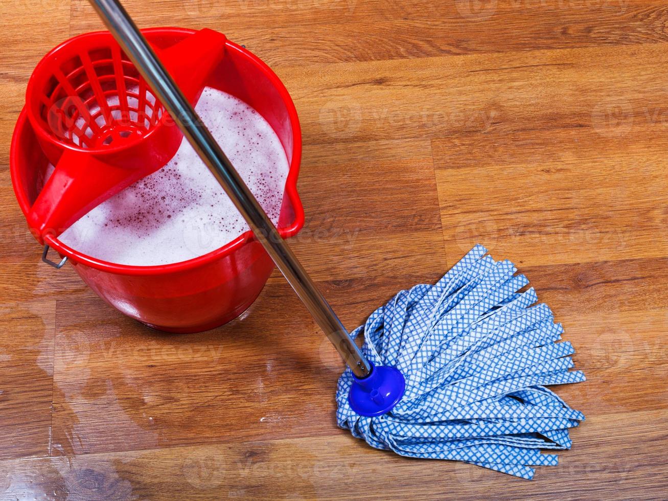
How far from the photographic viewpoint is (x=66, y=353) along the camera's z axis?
0.93 m

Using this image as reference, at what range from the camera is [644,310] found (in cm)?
96

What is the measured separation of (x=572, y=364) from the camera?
0.91 meters

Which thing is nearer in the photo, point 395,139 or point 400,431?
point 400,431

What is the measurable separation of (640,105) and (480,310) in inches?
18.1

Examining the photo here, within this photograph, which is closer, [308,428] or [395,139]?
[308,428]

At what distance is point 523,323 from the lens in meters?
0.91

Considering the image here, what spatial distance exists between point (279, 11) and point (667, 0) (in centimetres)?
65

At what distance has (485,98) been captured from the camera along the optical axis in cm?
109

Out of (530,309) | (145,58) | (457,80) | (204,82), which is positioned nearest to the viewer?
(145,58)

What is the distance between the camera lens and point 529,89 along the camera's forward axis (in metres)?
1.10

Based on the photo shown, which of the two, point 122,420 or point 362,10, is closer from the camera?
point 122,420

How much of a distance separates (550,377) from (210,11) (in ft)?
2.52

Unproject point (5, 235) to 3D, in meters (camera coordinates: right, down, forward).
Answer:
(-0.46, -0.02, 0.98)

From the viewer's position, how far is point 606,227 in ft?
3.32

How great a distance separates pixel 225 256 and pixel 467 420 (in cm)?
39

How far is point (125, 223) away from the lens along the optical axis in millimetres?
775

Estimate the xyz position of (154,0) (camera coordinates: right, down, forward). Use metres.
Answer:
(-0.29, -0.41, 1.13)

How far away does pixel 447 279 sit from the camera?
0.95 m

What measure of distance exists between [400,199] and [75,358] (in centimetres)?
50

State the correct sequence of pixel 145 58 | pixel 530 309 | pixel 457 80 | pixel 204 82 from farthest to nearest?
pixel 457 80 > pixel 530 309 > pixel 204 82 > pixel 145 58

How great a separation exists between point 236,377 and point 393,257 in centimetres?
27

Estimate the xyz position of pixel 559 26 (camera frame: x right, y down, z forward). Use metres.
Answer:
(0.37, -0.37, 1.14)
